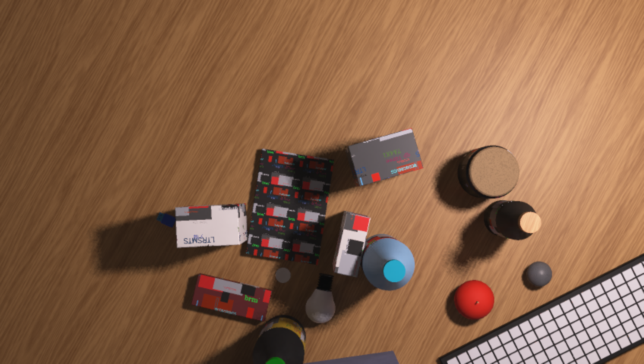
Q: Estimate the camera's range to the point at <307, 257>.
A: 164 cm
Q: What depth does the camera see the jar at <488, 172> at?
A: 154 cm
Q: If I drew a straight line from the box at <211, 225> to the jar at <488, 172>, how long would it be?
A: 43 cm
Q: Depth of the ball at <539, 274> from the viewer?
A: 162 cm
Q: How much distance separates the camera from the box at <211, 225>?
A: 150 cm
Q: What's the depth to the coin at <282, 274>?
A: 166 cm
